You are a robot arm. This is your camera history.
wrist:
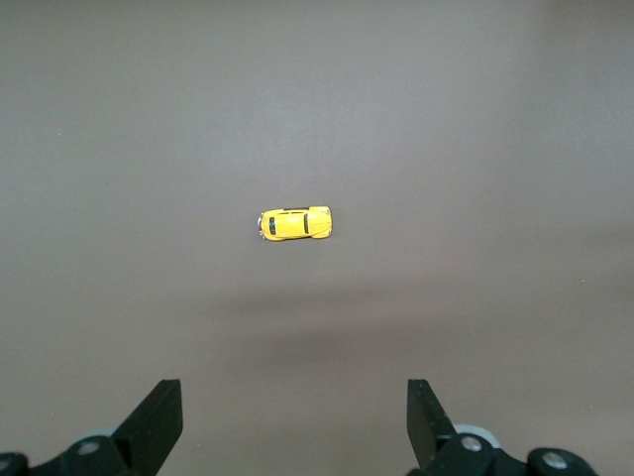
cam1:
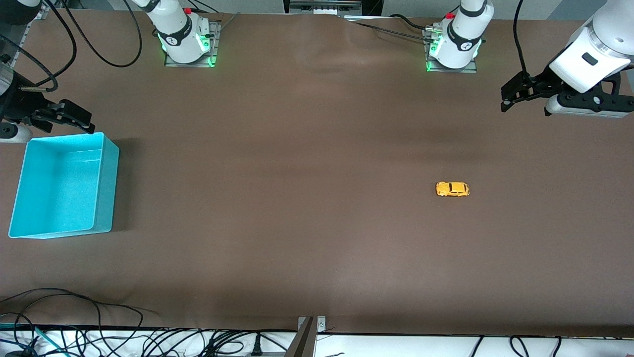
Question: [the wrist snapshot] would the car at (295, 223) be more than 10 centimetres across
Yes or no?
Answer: no

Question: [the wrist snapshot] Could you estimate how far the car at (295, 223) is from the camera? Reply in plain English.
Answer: 56.6 centimetres, roughly.

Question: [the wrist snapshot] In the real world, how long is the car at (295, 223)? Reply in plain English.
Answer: About 11.0 centimetres.

